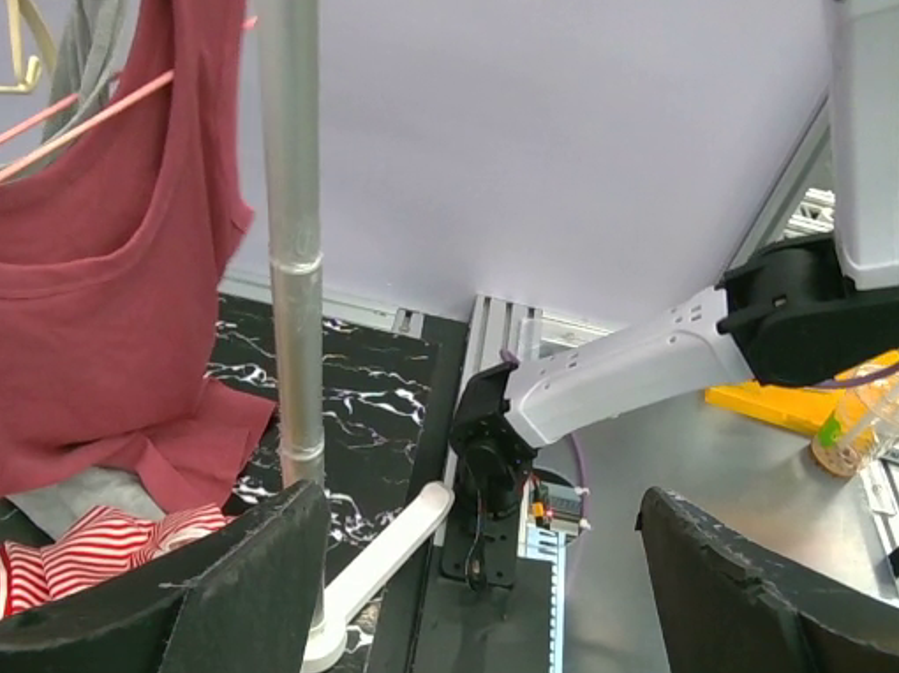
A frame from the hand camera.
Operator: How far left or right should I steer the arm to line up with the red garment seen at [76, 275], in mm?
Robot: Just about 252 mm left.
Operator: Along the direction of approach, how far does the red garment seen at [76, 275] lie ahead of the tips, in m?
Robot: I'd say 0.243 m.
